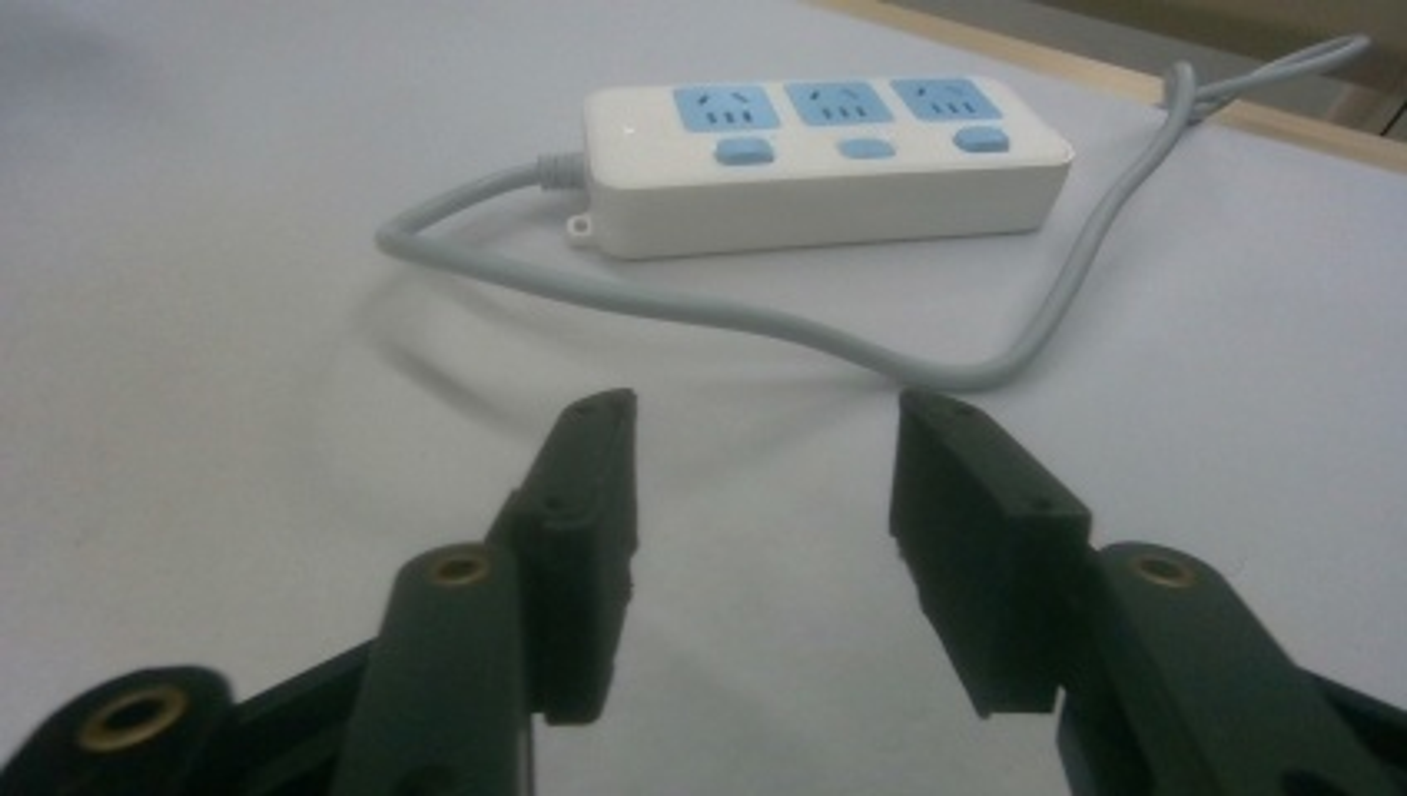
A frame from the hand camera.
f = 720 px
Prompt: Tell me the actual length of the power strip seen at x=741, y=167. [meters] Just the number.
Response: 0.163

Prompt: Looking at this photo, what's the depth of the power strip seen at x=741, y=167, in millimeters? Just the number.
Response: 232

